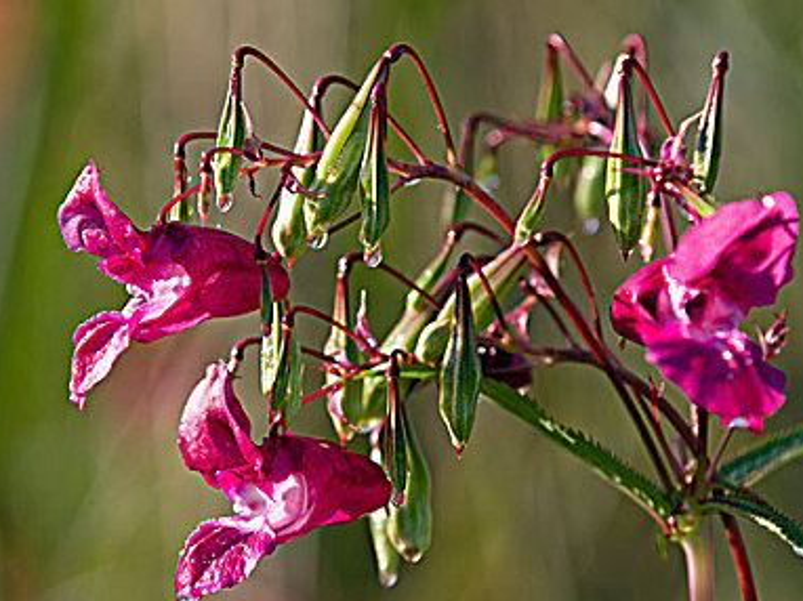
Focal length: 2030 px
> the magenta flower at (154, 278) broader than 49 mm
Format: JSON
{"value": false}
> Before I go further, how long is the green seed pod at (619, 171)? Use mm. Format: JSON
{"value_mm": 26}
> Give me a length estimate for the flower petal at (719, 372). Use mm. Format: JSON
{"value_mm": 17}
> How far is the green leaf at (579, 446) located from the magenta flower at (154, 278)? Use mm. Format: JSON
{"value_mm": 60}
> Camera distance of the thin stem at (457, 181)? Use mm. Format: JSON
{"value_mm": 268}
